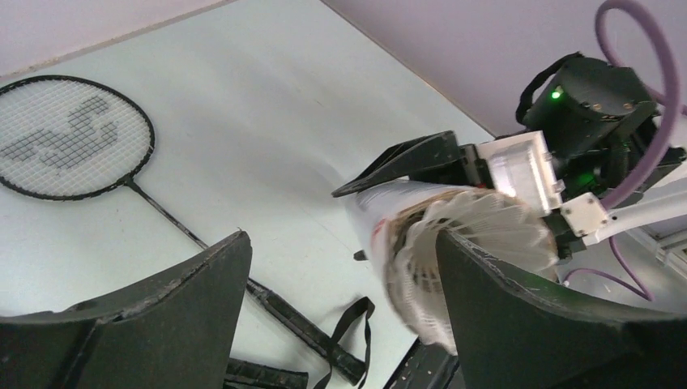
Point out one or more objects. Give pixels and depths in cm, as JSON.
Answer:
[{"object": "shuttlecock", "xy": [497, 226], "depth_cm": 14.7}]

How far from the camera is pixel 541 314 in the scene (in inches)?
2.73

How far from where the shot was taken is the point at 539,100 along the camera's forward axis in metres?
0.262

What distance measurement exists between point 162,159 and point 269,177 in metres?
0.160

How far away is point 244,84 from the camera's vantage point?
0.635m

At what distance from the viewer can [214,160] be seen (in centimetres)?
54.2

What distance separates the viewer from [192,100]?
0.587m

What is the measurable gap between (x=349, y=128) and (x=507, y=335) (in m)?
0.586

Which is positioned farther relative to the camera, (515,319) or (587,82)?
(587,82)

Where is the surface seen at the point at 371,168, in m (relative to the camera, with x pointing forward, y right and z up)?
(0.328, 0.024, 0.026)

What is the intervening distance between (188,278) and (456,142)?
20.7 cm

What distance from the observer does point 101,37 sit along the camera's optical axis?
1.963 feet

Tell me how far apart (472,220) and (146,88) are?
1.994 ft

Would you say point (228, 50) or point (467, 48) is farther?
point (467, 48)

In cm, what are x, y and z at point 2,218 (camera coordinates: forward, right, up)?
(42.7, -42.4, -2.8)

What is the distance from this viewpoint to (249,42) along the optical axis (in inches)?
27.29

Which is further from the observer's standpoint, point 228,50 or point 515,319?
point 228,50

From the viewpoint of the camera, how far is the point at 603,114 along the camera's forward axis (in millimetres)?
232
